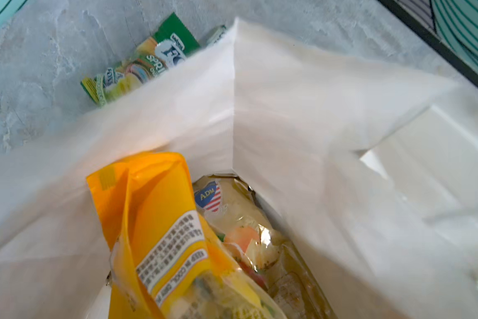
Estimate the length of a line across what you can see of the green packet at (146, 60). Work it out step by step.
Actual size ≈ 15.3 cm
Endpoints: (92, 100), (187, 30)
Apparent size = sqrt((187 - 92)^2 + (100 - 30)^2) = 118 px
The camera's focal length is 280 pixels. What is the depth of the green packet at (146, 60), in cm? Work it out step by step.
Distance from the camera = focal length * actual size / apparent size = 280 * 15.3 / 118 = 36.3 cm
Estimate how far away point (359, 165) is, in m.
0.112
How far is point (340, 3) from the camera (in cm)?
39.4
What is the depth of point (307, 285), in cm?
25.9
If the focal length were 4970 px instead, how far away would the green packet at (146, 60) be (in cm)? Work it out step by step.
Distance from the camera = focal length * actual size / apparent size = 4970 * 15.3 / 118 = 644.4 cm
